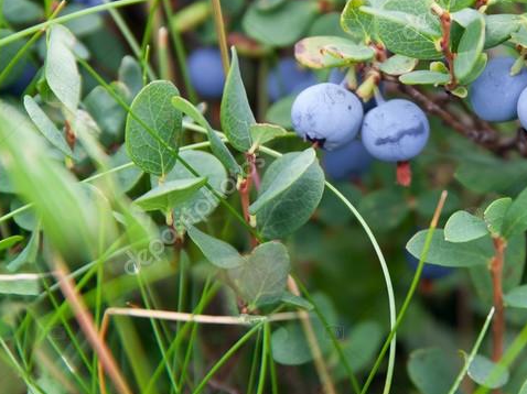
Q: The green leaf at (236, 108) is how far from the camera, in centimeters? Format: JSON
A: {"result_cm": 20.4}
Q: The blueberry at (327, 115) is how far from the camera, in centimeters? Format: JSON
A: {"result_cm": 20.7}
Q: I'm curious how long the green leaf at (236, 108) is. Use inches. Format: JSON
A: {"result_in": 0.5}
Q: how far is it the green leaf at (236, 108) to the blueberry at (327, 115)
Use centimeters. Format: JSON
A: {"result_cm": 1.2}
